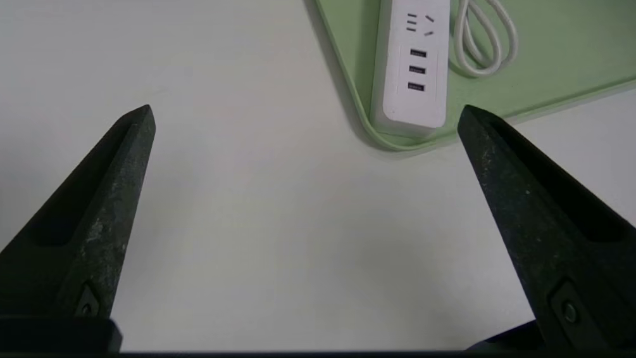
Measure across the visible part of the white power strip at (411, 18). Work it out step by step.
True size ≈ 5.4 cm
Opposite edges: (380, 17), (449, 20)
Size in pixels = sqrt((449 - 380)^2 + (20 - 17)^2) = 69 px
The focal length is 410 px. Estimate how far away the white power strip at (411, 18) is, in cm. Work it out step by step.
Depth = focal length * true size / size in pixels = 410 * 5.4 / 69 = 32.1 cm
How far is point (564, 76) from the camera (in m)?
0.353
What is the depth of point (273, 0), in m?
0.353
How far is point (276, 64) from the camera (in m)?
0.336
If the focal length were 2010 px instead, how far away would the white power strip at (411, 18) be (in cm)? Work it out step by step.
Depth = focal length * true size / size in pixels = 2010 * 5.4 / 69 = 157.3 cm
